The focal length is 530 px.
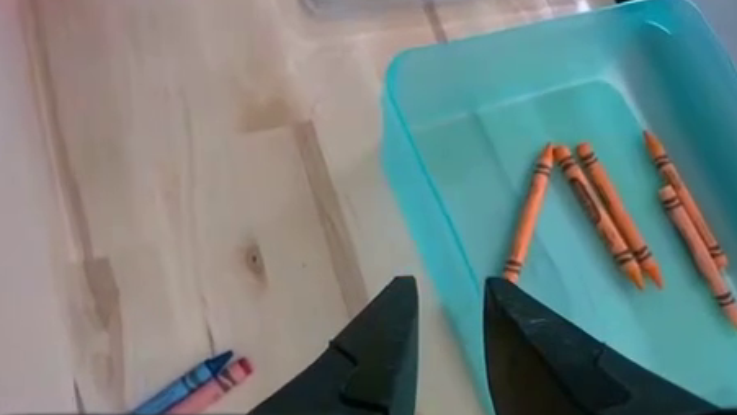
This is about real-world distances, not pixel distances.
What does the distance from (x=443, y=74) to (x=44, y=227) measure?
198 mm

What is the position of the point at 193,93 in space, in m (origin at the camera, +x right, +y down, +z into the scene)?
(-0.090, -0.059, 0.284)

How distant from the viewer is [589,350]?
71 mm

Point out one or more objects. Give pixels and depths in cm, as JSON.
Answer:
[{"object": "red crayon", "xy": [213, 391], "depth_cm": 23.4}]

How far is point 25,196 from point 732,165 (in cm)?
36.4

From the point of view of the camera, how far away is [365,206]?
277 millimetres

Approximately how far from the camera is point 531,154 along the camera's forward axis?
30.1cm

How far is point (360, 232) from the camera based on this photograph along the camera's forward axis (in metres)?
0.271

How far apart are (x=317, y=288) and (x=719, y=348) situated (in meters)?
0.221

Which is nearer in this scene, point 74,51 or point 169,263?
point 169,263

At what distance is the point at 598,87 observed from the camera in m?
0.324

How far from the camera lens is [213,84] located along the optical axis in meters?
0.288

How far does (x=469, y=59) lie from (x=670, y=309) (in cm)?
17.5

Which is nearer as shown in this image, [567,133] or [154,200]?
[154,200]

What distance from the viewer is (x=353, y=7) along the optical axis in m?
0.319

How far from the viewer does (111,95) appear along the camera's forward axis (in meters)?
0.278

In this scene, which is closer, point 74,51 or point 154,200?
point 154,200

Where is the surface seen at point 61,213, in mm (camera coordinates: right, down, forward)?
(-140, 3, 254)
